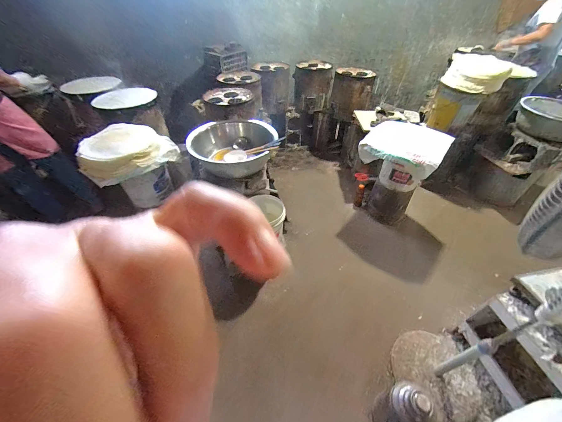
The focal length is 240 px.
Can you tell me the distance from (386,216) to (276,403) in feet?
4.187

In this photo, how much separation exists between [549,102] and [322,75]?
5.141 feet

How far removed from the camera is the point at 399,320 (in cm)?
135.1

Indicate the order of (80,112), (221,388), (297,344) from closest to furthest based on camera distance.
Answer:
(221,388) → (297,344) → (80,112)

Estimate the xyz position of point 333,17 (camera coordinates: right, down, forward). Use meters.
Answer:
(0.478, -1.777, 2.177)

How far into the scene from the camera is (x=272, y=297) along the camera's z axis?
1425mm

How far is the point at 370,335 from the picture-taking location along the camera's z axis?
1.294 meters

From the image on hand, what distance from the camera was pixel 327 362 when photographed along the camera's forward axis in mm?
1226

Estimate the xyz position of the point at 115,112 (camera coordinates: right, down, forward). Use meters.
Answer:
(-1.190, -0.709, 1.703)

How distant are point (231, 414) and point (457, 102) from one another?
2.293 meters

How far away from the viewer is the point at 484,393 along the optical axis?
42.62 inches

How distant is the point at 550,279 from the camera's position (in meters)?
0.883

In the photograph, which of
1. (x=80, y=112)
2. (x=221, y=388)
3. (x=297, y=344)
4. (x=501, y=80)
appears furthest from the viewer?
(x=80, y=112)

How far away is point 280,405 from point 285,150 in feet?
6.831

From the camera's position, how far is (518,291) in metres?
0.964

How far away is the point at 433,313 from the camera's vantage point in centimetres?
135.8

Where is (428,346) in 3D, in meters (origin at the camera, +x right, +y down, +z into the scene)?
(0.739, 0.679, 1.190)

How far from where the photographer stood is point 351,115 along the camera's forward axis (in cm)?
205.5

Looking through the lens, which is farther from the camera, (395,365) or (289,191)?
(289,191)

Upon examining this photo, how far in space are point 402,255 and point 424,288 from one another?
0.748ft

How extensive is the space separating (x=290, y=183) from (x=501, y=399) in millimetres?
1736

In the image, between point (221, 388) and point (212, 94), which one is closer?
point (221, 388)

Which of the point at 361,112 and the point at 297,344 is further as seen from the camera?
the point at 361,112
